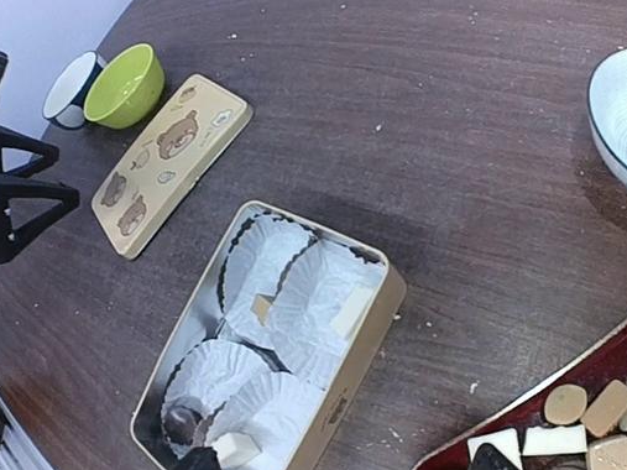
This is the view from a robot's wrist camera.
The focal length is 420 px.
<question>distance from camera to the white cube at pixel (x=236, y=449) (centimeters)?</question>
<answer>24.6 cm</answer>
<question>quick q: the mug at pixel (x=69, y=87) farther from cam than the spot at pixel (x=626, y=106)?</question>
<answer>yes</answer>
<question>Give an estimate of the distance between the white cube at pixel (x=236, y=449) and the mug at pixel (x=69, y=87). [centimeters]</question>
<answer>49.3 cm</answer>
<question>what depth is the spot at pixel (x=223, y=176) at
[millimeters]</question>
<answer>374 mm</answer>
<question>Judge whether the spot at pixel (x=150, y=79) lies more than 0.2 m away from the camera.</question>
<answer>yes</answer>
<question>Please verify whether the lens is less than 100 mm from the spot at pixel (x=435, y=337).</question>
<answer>no</answer>
